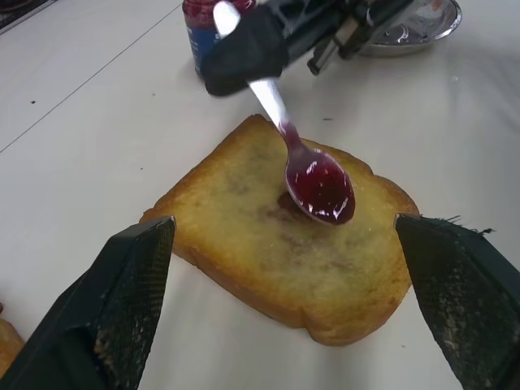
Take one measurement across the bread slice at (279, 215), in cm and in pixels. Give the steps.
Actual span ~ 13.6 cm
Edge pixels: (202, 162), (401, 299)
Span in pixels = sqrt((401 - 202)**2 + (299 - 162)**2) = 242 px
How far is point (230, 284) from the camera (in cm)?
16.5
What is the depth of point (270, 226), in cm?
17.2
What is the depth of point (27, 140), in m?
0.271
